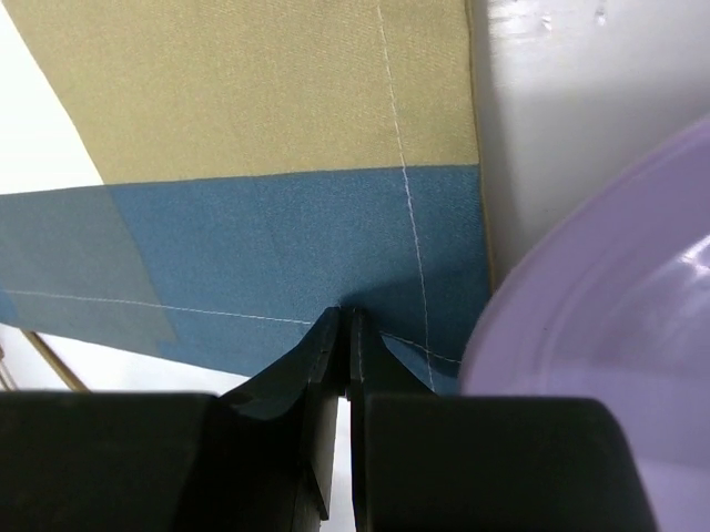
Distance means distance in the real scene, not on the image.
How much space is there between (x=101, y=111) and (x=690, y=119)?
0.167 m

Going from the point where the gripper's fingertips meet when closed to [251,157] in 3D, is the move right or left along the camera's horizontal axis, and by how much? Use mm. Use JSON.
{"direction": "left", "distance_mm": 29}

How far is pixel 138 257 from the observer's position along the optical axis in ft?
0.606

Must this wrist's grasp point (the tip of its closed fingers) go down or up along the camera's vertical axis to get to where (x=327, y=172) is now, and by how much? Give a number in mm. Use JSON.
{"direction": "up", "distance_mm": 45}

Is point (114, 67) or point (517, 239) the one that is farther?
point (114, 67)

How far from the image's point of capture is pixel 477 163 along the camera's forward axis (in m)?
0.104

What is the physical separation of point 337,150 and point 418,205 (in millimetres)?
27

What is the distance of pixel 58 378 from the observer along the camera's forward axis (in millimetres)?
304

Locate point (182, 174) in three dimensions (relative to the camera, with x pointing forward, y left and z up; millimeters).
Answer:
(147, 62, 30)

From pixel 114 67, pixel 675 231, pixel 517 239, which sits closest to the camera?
pixel 675 231

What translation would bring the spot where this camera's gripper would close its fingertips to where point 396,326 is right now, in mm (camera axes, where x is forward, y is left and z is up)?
(-6, -16, -2)

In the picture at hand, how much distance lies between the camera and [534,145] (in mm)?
98

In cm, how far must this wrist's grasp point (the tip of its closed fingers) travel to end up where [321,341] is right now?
4.0

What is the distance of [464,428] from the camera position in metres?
0.032

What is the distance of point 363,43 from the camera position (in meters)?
0.100

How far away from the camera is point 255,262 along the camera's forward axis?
15.6 centimetres

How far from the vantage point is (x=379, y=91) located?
10.5 cm

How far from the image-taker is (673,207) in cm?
8.6

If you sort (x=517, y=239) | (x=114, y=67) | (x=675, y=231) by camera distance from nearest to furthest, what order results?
(x=675, y=231) < (x=517, y=239) < (x=114, y=67)

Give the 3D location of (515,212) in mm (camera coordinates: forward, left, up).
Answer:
(108, -37, 13)

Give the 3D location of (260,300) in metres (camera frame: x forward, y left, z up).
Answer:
(0.166, 0.040, -0.015)

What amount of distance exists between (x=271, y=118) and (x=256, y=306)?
7.7 cm

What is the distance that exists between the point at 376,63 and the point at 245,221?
0.231ft

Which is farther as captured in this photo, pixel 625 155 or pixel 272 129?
pixel 272 129
